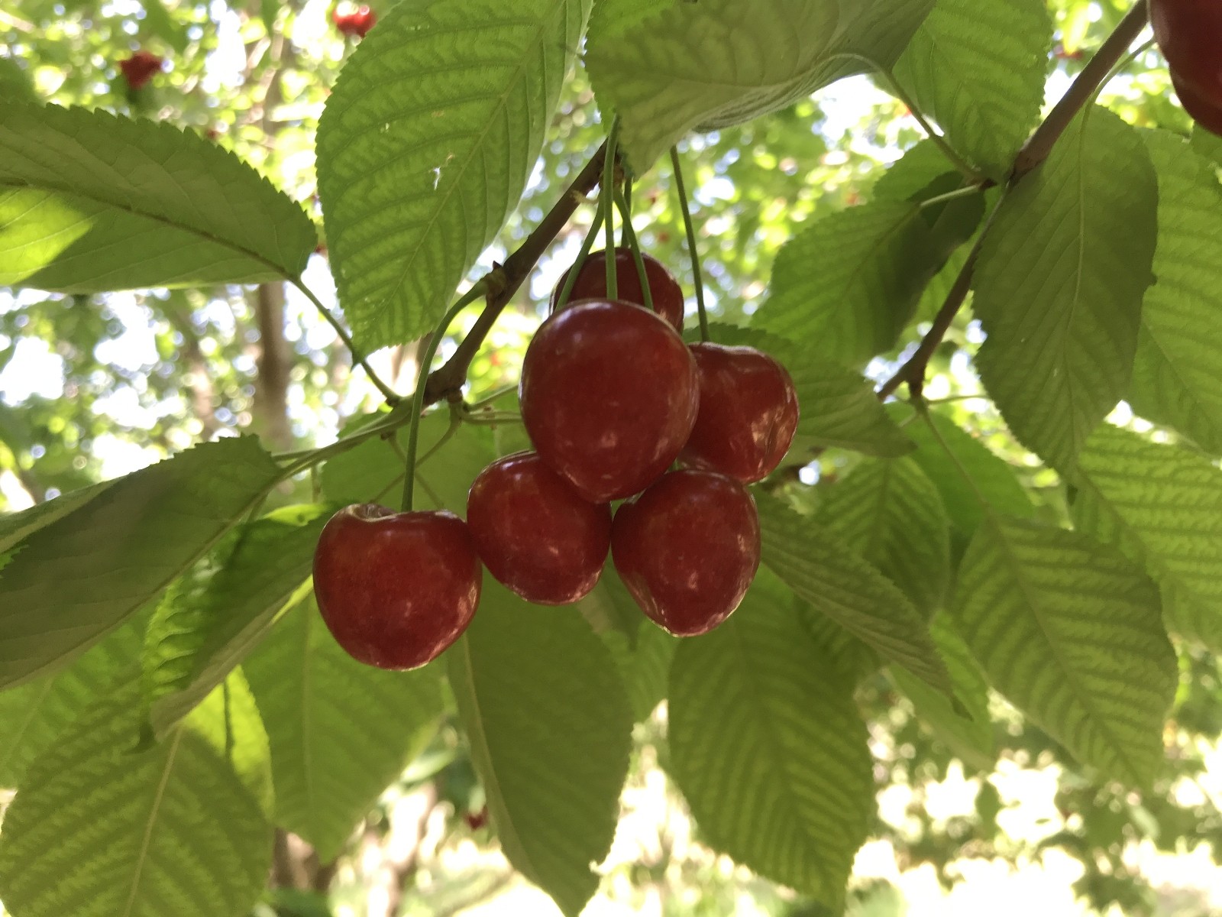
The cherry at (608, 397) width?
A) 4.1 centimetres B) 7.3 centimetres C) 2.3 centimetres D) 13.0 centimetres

C) 2.3 centimetres

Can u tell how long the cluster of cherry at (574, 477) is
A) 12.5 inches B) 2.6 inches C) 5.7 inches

B) 2.6 inches

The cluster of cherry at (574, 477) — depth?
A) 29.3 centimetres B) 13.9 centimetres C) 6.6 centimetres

B) 13.9 centimetres

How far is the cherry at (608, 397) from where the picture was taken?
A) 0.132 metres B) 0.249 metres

A) 0.132 metres

